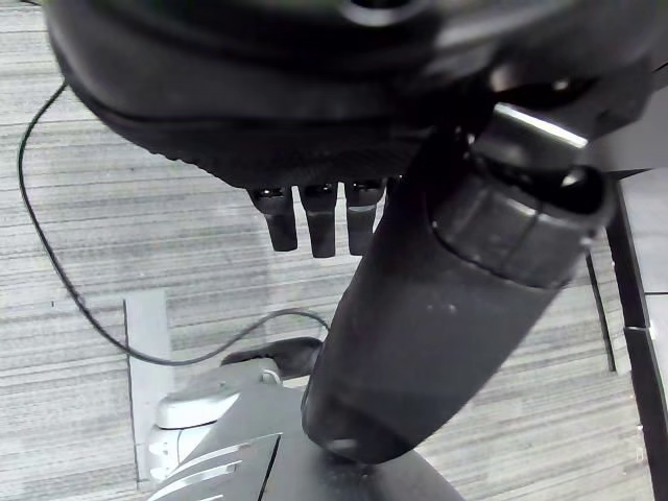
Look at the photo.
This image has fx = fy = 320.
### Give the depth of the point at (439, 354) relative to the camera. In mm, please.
Around 64 mm.

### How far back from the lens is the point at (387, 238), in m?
Looks like 0.063 m.

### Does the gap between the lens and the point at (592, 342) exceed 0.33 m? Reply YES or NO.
YES.

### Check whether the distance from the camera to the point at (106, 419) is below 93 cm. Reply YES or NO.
YES.

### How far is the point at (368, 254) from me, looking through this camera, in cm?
That's 7.0 cm.

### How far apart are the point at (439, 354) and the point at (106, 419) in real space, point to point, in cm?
Around 70.7 cm, point to point.

